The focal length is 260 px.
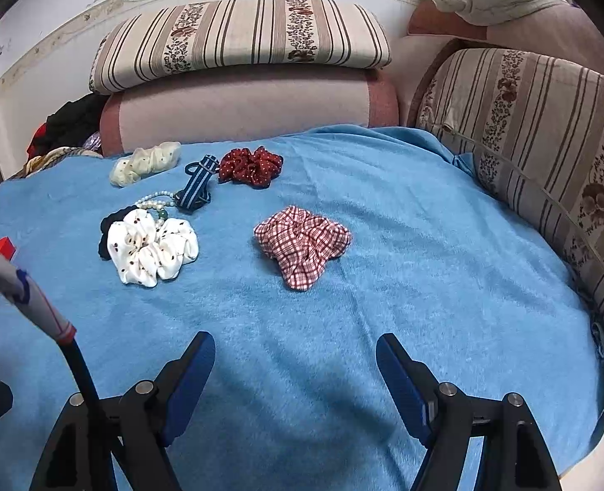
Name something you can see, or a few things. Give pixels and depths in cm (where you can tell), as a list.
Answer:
- striped blue tie (196, 183)
- red checked scrunchie (304, 246): 20.2 cm
- white dotted scrunchie (148, 249): 20.1 cm
- pearl bracelet (155, 200)
- dark red scrunchie (251, 166): 33.7 cm
- cream scrunchie (145, 163): 34.8 cm

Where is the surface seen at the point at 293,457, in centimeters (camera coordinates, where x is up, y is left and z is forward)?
(-11.7, 0.4, 10.6)

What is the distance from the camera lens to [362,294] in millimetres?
202

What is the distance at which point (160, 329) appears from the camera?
16.8cm

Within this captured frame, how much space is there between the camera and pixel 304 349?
164mm

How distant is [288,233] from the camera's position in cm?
19.7

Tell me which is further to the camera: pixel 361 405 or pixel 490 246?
pixel 490 246

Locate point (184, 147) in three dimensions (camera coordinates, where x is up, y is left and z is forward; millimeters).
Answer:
(220, 255, 493)

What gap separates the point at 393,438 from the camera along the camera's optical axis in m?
0.113

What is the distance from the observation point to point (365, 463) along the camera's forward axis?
102 millimetres

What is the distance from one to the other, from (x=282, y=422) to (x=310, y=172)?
31.5cm

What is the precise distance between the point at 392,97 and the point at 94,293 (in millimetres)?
732

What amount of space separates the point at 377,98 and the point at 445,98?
0.566 feet

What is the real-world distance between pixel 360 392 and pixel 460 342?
3.69 inches

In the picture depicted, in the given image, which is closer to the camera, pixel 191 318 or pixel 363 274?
pixel 191 318

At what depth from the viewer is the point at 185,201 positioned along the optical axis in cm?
27.5

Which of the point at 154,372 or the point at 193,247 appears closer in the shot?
the point at 154,372

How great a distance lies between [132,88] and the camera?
17.71 inches
